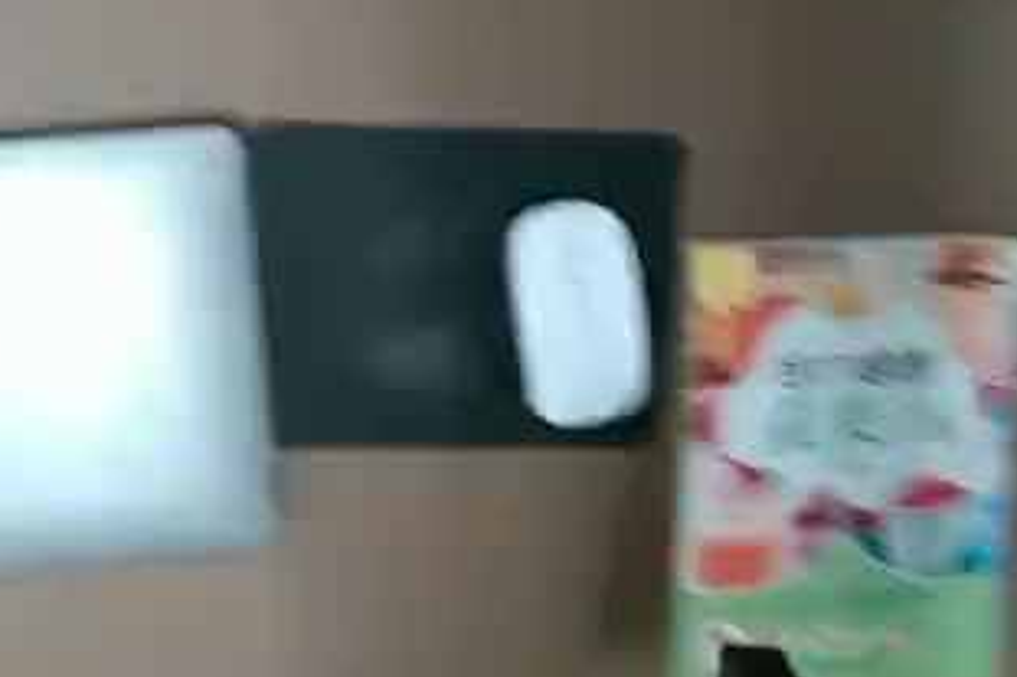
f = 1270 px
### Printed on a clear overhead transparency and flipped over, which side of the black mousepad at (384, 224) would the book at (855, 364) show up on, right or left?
left

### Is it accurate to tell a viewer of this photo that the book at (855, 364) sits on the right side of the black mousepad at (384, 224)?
yes

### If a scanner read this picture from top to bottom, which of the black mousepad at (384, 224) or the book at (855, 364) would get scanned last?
the book

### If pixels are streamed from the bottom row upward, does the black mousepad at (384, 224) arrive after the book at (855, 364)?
yes

